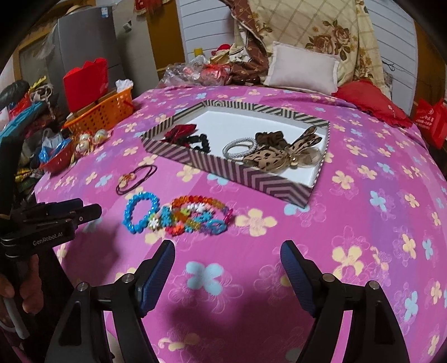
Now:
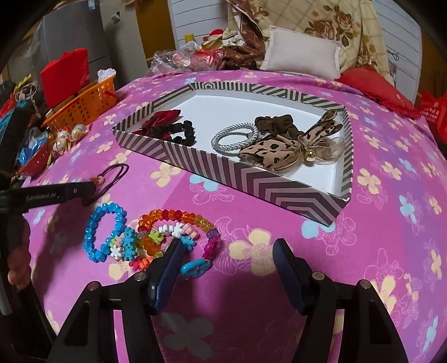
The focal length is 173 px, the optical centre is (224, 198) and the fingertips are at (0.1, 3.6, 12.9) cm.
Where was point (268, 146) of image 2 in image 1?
[263, 154]
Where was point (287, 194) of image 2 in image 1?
[274, 185]
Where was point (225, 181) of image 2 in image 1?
[232, 177]
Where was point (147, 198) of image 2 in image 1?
[175, 189]
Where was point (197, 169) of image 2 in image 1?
[213, 169]
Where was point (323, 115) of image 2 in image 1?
[306, 131]
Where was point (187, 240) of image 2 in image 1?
[207, 214]
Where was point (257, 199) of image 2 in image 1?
[254, 190]
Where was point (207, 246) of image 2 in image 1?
[221, 217]
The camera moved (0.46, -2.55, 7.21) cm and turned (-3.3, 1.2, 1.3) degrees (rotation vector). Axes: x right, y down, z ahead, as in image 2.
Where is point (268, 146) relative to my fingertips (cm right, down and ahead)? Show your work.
In image 1: (263, 154)
Lens distortion: small
Corrected for the turn = (263, 154) rotated by (3.3, -1.2, -1.3) degrees = (259, 143)
Shift in x = 259 − 268 = -9 px, too small to triangulate
Depth by eye ≈ 16.9 cm
Right of the camera ≈ 4.5 cm
Down from the camera ≈ -5.3 cm
Offset = (right, down, depth) − fingertips = (4.5, -5.3, 16.9) − (0.1, 3.6, 12.9) = (4.4, -8.9, 4.0) cm
Between the fingers? no
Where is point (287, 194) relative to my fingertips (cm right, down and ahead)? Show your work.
In image 1: (274, 185)
Lens distortion: small
Corrected for the turn = (274, 185) rotated by (3.3, -1.2, -1.3) degrees = (270, 174)
Shift in y = 174 − 194 = -20 px
Pixels from centre = 174 − 198 = -24 px
Depth = (focal length × move down − pixels from centre × move ahead) ÷ shift = (173 × (-2.55) − (-24) × 7.21) ÷ (-20) = (-441.15 − (-173.04)) ÷ (-20) = -268.11 ÷ (-20) = 13.4 cm
Right of the camera ≈ 5.1 cm
Down from the camera ≈ -0.3 cm
Offset = (right, down, depth) − fingertips = (5.1, -0.3, 13.4) − (0.1, 3.6, 12.9) = (5.0, -3.9, 0.5) cm
Between the fingers? no
